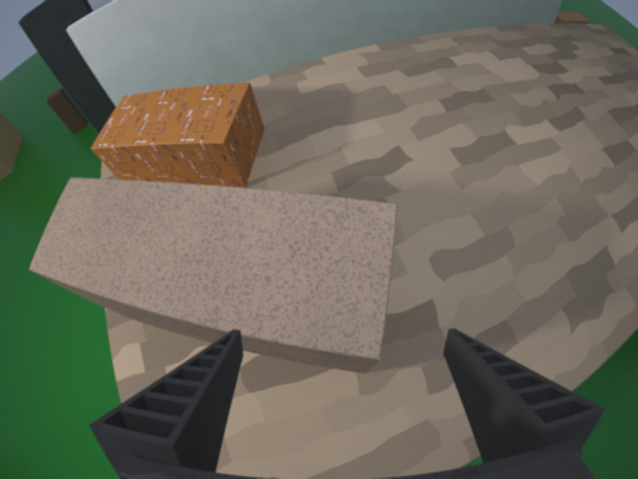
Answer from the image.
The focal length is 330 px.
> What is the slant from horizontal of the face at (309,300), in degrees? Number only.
0
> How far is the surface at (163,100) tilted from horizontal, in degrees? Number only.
0
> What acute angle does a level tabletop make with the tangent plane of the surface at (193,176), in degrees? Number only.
90
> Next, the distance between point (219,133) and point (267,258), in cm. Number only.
20.6
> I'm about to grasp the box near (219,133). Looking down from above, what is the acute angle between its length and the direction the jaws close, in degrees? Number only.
8
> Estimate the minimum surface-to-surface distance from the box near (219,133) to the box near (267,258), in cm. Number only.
9.6
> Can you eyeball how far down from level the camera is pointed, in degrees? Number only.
64
